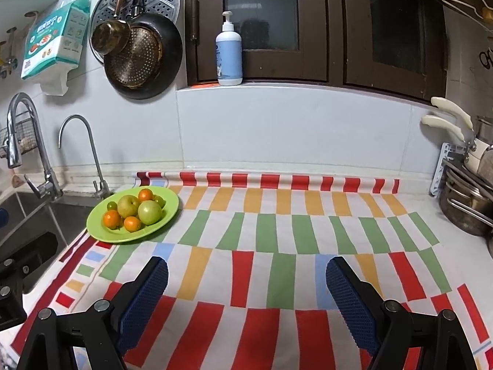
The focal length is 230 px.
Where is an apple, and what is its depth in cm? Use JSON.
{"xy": [148, 211], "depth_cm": 40.5}
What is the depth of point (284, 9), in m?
0.425
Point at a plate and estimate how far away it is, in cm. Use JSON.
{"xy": [100, 233], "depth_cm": 38.2}
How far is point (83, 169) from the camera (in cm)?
62.2
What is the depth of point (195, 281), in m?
0.311
